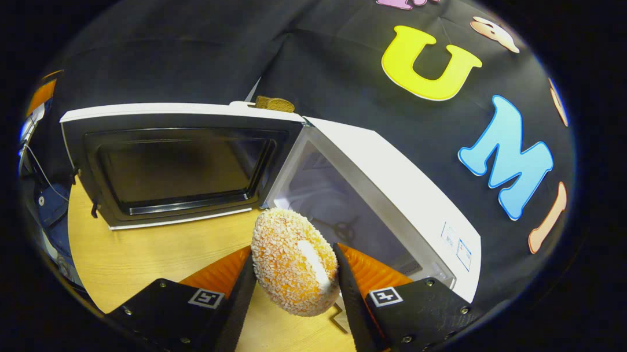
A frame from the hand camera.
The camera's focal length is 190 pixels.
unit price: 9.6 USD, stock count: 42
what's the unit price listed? The unit price is 9.6 USD.
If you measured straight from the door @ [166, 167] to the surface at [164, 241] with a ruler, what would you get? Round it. around 16 centimeters
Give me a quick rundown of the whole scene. A gripper with two orange-padded fingers holds a seed-covered, bun-like item in front of an open white microwave on a light wooden table. Behind it hangs a dark cloth with large colourful letters, including a yellow U and a blue M. The view is a round fisheye image with black corners.
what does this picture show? A wrist-camera view of a gripper holding a seeded, bun-like item in front of a white microwave with its door open.
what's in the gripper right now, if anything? a seed-covered, bun-like item
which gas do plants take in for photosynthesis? carbon dioxide
